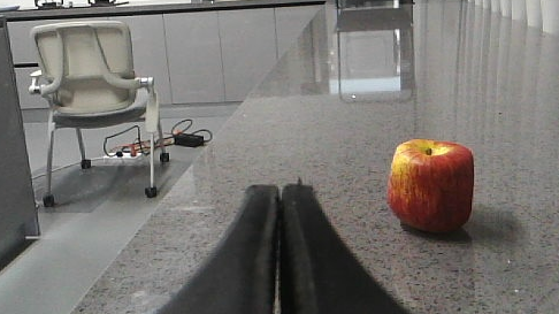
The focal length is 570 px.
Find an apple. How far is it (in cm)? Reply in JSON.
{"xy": [431, 186], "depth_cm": 41.8}
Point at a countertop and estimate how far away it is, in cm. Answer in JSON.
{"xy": [558, 288], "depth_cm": 35.5}
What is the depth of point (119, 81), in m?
2.66
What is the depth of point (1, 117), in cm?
222.4
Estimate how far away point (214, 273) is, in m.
0.09
